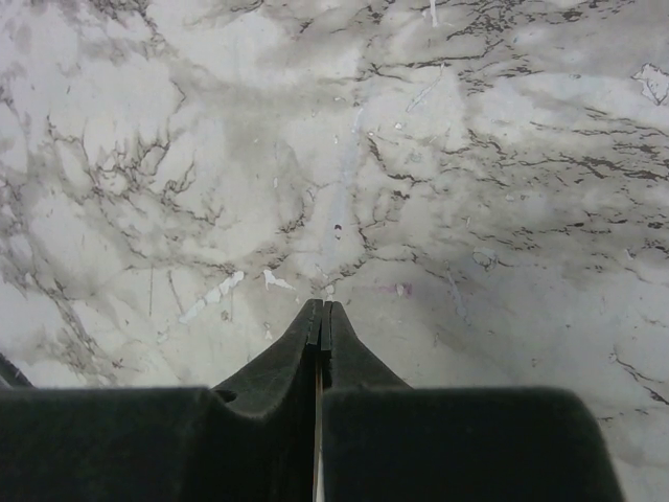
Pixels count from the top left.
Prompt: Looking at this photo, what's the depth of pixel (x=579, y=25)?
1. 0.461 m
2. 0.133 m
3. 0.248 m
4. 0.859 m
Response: 2

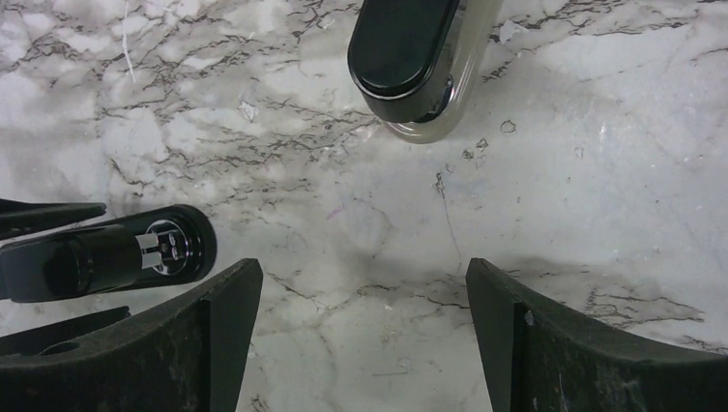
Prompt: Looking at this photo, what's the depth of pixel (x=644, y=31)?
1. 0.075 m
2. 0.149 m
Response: 2

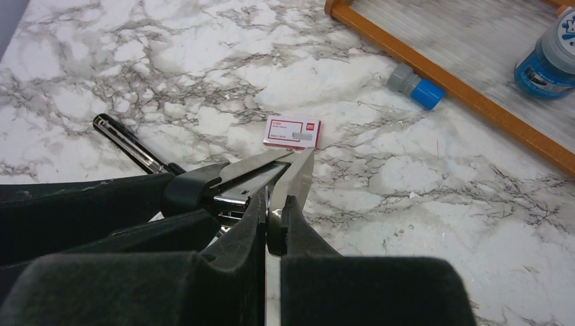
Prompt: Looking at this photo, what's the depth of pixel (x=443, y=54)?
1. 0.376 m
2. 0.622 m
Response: 1

